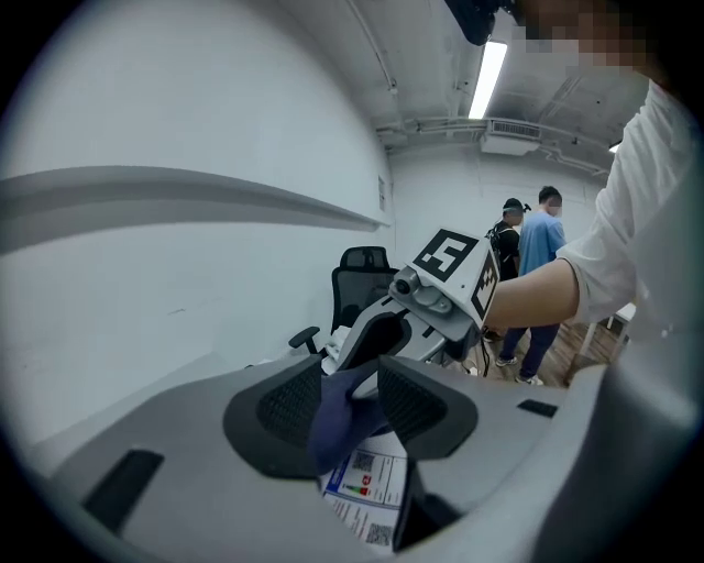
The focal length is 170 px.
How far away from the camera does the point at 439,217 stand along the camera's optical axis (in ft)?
9.178

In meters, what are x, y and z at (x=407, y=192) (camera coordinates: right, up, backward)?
(1.068, 1.660, -2.923)

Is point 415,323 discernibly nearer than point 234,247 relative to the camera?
Yes

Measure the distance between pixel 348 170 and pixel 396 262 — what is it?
2.180 m

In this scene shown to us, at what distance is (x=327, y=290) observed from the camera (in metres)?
1.454

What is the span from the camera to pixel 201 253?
1.852 ft

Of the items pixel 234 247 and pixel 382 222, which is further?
pixel 382 222

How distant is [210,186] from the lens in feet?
1.752

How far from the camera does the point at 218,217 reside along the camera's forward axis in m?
0.614

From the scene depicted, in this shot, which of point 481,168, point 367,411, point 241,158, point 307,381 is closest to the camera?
point 307,381

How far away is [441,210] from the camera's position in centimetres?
275.9

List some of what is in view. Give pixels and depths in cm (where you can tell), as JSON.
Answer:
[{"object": "white printed label", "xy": [370, 488]}, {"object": "cloth", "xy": [342, 424], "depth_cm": 10.7}]

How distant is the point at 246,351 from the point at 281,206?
869 millimetres

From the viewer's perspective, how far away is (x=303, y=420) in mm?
69

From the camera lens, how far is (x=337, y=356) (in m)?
0.959

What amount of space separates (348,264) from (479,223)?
2.880 metres

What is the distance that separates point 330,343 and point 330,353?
0.260 feet

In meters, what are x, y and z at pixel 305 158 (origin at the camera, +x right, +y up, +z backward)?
(-0.291, 0.748, -0.886)
